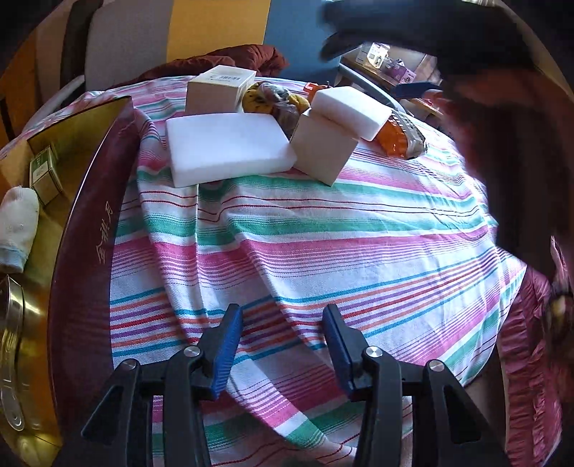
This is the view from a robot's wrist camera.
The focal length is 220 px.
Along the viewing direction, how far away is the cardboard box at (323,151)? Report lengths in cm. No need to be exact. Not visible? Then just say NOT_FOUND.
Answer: 17
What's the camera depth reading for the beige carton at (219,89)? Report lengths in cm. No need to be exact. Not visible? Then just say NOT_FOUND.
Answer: 15
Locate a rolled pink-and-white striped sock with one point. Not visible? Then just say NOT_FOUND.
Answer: NOT_FOUND
